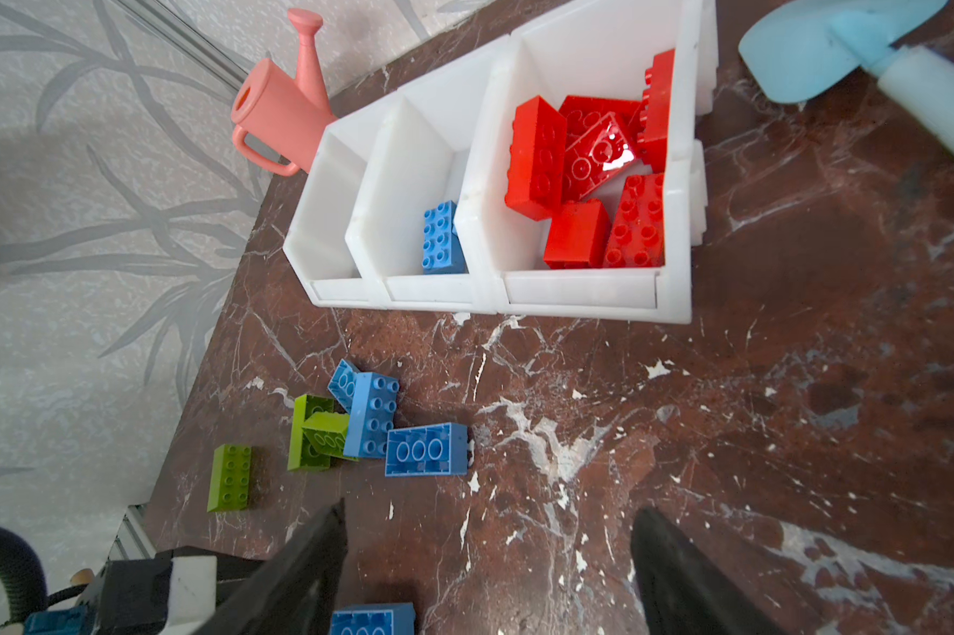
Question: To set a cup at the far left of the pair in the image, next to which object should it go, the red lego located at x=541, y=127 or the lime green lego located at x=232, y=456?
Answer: the lime green lego

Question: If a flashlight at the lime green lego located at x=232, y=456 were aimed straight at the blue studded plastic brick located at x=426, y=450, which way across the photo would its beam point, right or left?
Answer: right

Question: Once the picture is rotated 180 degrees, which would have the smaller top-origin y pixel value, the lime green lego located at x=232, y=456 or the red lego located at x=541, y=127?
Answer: the lime green lego

